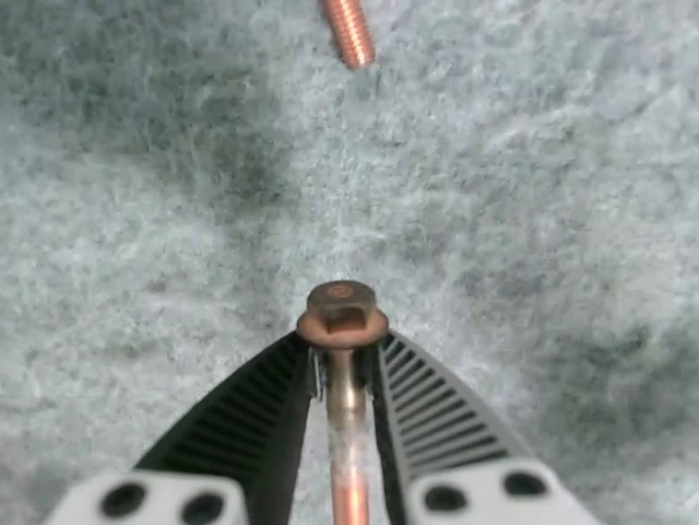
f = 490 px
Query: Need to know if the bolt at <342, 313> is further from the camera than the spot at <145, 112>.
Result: nope
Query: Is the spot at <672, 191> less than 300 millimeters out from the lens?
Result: yep
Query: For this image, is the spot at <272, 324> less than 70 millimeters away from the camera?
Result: nope
